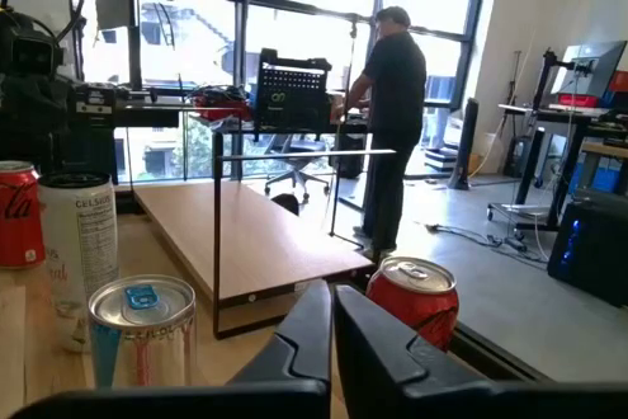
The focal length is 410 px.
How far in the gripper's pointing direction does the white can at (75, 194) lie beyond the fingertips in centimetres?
20.6

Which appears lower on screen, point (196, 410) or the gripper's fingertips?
point (196, 410)

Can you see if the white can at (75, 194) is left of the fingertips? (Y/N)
Y

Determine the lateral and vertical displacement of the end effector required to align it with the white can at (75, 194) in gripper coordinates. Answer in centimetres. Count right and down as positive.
[-18.4, 2.9]

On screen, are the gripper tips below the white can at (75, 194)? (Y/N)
Y

